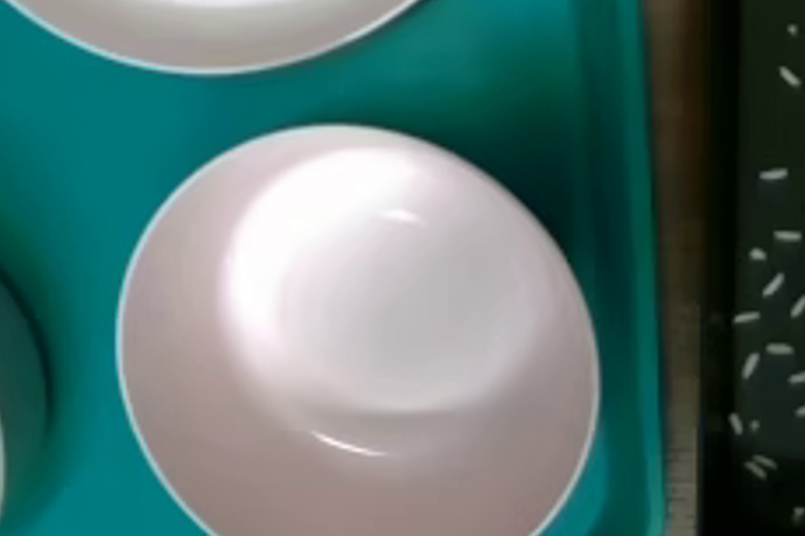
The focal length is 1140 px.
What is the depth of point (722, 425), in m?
0.299
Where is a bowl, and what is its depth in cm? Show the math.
Position in the image: (355, 320)
Opposite edges: (120, 362), (596, 362)
Size in the image = 596 − 120 = 476 px
True size ≈ 12.0 cm
Distance from the camera = focal length × true size / size in the image = 1140 × 12.0 / 476 = 28.7 cm
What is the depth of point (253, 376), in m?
0.317
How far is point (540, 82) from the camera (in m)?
0.296
